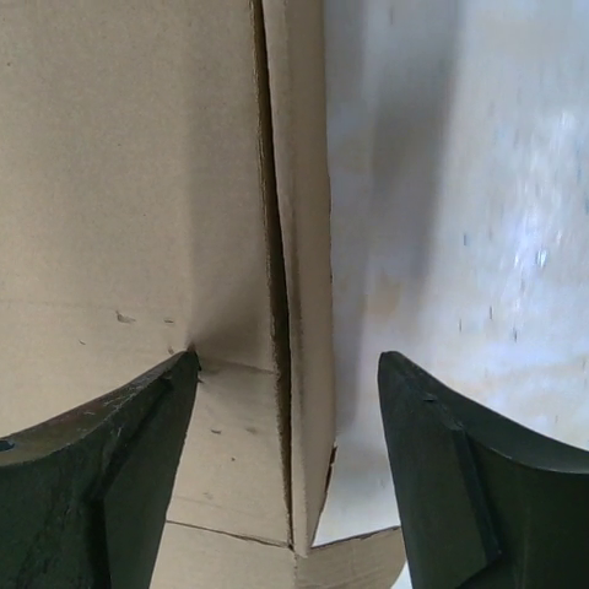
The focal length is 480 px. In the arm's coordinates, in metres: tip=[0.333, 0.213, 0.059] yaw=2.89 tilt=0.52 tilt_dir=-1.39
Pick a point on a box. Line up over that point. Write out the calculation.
Box: at (113, 196)
Spot straight below the gripper: (277, 363)
Error right in the image ≈ -0.047 m
Error up in the image ≈ 0.050 m
Image right, in the arm's axes = (cos(yaw), sin(yaw)) = (cos(2.89), sin(2.89)) = (-0.969, 0.249)
Image up, in the arm's axes = (-sin(yaw), cos(yaw)) = (-0.249, -0.969)
Move = error right × image right + error up × image up = -0.047 × (-0.969, 0.249) + 0.050 × (-0.249, -0.969) = (0.033, -0.060) m
Target = tip + move = (0.333, 0.213) + (0.033, -0.060) = (0.366, 0.153) m
Distance to move = √(0.033² + (-0.060)²) = 0.068 m
Already lined up (within 0.02 m)? 0.068 ≥ 0.02, so no
